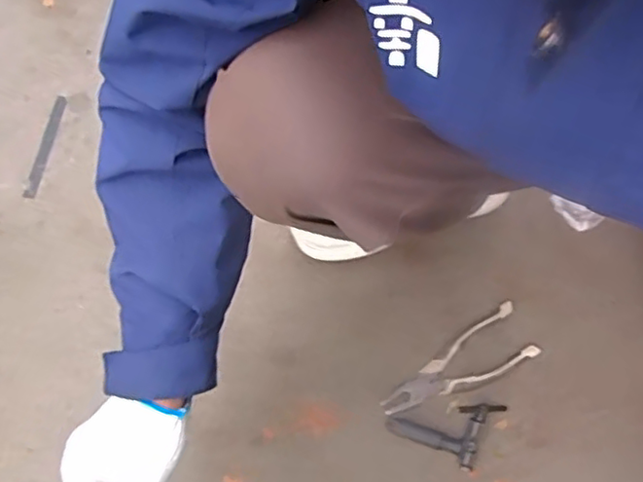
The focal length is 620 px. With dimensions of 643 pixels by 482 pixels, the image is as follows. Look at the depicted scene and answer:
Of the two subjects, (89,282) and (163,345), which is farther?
(89,282)

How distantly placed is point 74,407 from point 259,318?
0.779ft

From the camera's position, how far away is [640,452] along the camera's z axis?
2.273ft

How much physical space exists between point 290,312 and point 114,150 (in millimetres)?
373

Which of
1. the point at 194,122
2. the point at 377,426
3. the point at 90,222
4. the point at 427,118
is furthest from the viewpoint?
the point at 90,222

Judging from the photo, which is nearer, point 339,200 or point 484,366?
point 339,200

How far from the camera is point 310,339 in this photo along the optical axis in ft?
2.51

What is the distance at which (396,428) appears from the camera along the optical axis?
703mm

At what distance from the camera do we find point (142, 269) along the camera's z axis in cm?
46.6

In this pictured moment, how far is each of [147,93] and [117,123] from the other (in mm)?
60

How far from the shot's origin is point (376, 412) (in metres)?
0.73

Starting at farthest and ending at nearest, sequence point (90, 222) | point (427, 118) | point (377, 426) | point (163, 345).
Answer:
point (90, 222) > point (377, 426) > point (163, 345) > point (427, 118)

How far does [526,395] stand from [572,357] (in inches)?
2.88

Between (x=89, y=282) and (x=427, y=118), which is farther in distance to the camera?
(x=89, y=282)

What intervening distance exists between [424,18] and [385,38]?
2.2cm

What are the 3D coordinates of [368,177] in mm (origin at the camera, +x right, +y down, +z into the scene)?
(26, -35, 344)

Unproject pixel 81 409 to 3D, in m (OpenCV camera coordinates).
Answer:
(-0.282, 0.198, 0.754)

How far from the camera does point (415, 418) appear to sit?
0.72 m

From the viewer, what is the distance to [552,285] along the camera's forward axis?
29.61 inches

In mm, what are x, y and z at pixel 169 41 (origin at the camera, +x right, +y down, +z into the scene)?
(-86, -114, 361)

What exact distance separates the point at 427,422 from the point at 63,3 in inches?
29.49

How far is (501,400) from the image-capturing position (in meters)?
0.72

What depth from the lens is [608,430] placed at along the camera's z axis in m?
0.70
